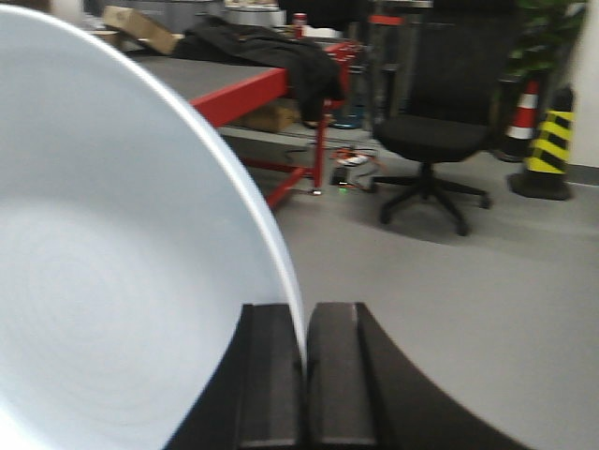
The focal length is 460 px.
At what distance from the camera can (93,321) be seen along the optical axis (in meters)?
0.156

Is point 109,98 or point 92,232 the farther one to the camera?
point 92,232

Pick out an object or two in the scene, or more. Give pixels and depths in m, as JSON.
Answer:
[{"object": "plate", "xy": [112, 262], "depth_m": 0.152}]

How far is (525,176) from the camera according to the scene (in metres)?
2.693

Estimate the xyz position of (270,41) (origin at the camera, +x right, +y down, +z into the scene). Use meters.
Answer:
(-0.117, -0.715, 2.002)

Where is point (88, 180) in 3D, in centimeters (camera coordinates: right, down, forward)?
(-6.6, -0.9, 14.7)

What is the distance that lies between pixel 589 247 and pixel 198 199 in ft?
7.980

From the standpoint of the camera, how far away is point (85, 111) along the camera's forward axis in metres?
0.137

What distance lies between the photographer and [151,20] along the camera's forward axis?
1.913m

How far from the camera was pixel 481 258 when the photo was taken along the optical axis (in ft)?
6.787

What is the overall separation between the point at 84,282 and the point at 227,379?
93 millimetres

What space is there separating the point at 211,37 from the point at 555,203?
196.2cm

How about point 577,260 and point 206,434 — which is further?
point 577,260

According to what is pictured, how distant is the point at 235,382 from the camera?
0.276ft

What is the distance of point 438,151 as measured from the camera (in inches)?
80.93

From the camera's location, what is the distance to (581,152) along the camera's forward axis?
8.967 ft

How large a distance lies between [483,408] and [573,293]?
760 mm

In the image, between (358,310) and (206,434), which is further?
(358,310)
